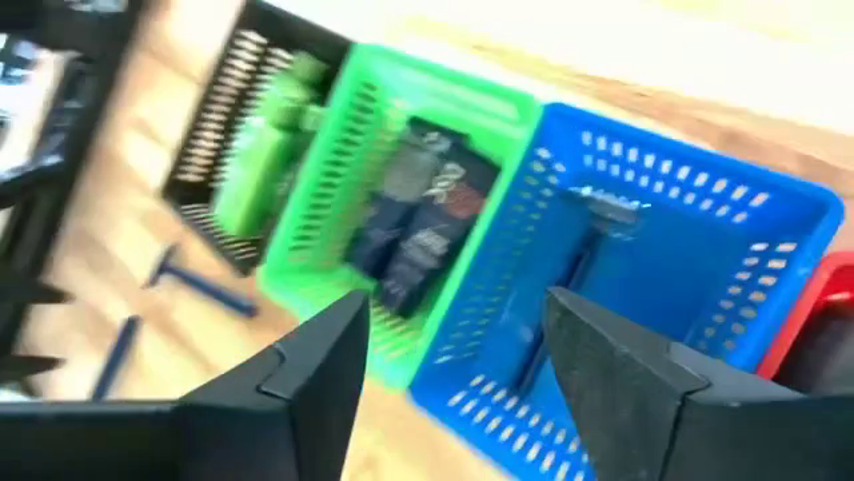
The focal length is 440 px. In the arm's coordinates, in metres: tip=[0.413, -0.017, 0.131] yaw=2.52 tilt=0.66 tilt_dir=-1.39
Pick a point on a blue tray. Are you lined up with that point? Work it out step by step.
Blue tray: at (694, 253)
Going straight down, the gripper lands at: (574, 292)
Error right in the image ≈ 0.056 m
Error up in the image ≈ 0.019 m
Image right, in the arm's axes = (cos(yaw), sin(yaw)) = (cos(2.52), sin(2.52)) = (-0.813, 0.582)
Image up, in the arm's axes = (-sin(yaw), cos(yaw)) = (-0.582, -0.813)
Move = error right × image right + error up × image up = 0.056 × (-0.813, 0.582) + 0.019 × (-0.582, -0.813) = (-0.057, 0.017) m
Target = tip + move = (0.413, -0.017) + (-0.057, 0.017) = (0.356, 0.000) m
Length of the move = √((-0.057)² + 0.017²) = 0.059 m
Lined up (within 0.02 m)? 0.059 ≥ 0.02, so no
